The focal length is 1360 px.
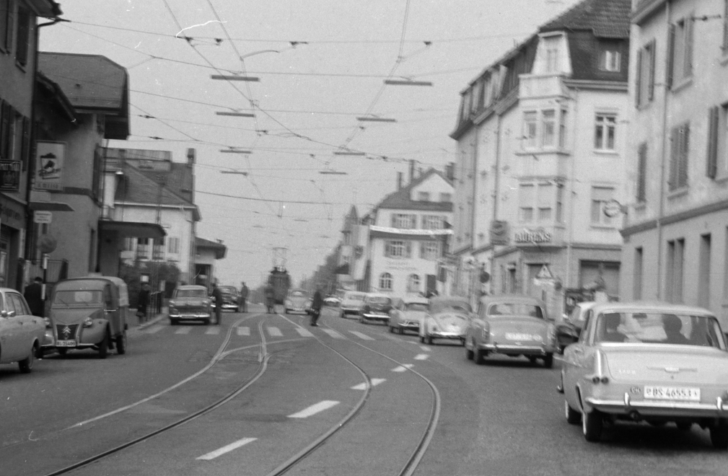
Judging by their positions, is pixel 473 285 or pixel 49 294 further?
pixel 473 285

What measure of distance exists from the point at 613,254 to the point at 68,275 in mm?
25179

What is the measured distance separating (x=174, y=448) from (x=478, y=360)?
60.4 feet

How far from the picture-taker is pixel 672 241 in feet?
130

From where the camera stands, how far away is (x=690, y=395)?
44.6 feet

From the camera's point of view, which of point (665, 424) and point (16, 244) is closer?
point (665, 424)

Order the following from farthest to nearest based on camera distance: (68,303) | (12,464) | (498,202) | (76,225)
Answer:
(498,202), (76,225), (68,303), (12,464)

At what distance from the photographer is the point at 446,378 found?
80.4ft

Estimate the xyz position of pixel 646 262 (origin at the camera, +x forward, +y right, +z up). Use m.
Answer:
(42.31, 8.73, -0.77)

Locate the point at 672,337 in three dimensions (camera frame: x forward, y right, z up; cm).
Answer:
(1472, 332, -108)

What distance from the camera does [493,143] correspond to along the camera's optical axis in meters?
73.2

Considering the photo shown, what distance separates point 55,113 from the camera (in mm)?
56588

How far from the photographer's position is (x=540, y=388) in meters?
23.1

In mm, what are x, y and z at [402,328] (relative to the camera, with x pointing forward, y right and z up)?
(52667, 1477, -3504)

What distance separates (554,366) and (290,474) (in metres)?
21.4

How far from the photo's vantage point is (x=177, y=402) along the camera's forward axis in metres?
17.9

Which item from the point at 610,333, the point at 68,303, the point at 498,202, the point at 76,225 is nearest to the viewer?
the point at 610,333

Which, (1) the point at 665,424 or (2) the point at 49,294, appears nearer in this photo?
(1) the point at 665,424

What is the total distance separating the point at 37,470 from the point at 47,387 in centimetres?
956

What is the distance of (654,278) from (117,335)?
58.4 feet

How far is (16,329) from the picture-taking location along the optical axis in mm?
22742

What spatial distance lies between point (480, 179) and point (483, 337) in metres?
47.2

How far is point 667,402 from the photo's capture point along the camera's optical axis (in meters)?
13.7
